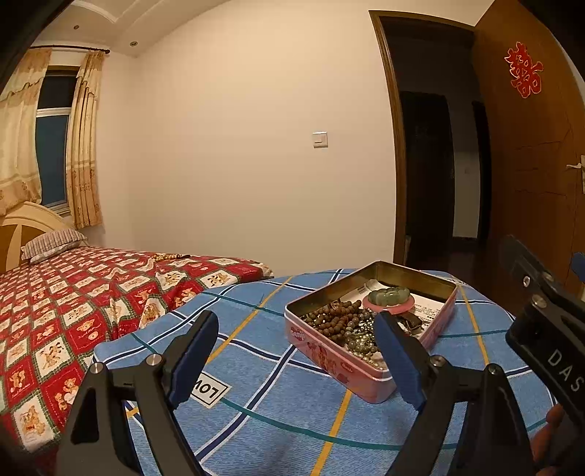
Where in the image can you see a blue plaid cloth? If something is missing from the image, reply "NOT_FOUND".
=> column 278, row 403
